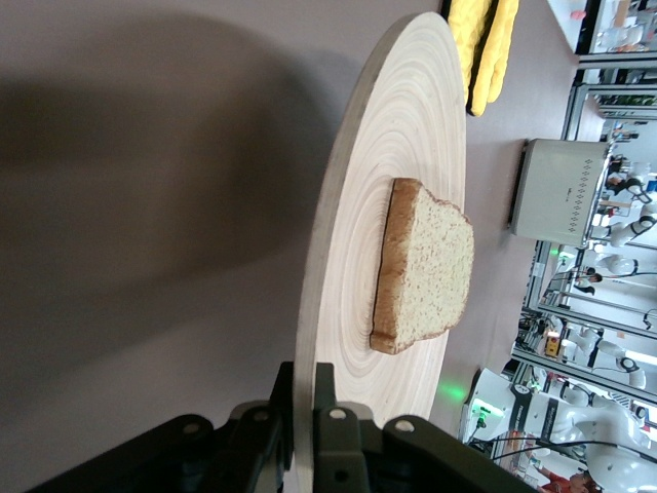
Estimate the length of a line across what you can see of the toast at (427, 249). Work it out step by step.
True size ≈ 10.3 cm
Edges: (413, 343), (435, 197)
Size in pixels = √((435 - 413)² + (343 - 197)²) = 148 px
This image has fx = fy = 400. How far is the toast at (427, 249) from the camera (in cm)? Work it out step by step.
Depth = focal length · true size / size in pixels = 400 · 10.3 / 148 = 27.8 cm
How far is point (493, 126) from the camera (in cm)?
70.5
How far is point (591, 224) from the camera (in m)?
0.92
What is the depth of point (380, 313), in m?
0.25
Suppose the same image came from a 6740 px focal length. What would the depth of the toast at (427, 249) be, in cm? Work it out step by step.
Depth = focal length · true size / size in pixels = 6740 · 10.3 / 148 = 469.1 cm
